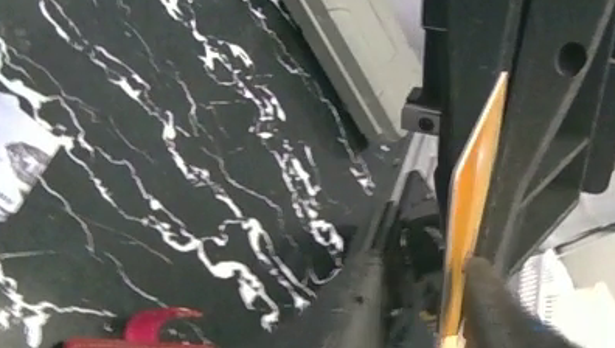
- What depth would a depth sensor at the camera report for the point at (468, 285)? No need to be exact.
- 5 inches.
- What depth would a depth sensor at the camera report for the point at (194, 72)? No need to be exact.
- 21 inches.
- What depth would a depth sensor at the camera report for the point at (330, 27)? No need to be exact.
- 25 inches.
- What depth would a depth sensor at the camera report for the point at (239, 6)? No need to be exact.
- 23 inches.
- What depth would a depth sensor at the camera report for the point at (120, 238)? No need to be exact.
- 17 inches.
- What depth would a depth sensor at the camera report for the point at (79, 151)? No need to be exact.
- 17 inches.
